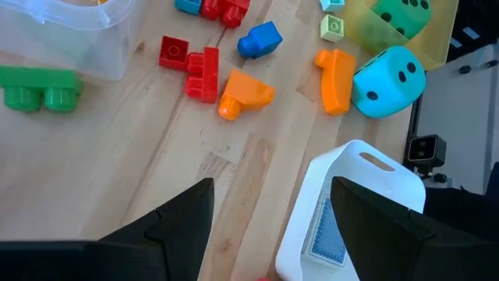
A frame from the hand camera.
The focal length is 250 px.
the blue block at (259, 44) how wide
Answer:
3.8cm.
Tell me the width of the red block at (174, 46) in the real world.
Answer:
3.2cm.
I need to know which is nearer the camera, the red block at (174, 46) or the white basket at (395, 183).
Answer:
The red block.
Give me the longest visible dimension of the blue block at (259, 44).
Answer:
6.3cm.
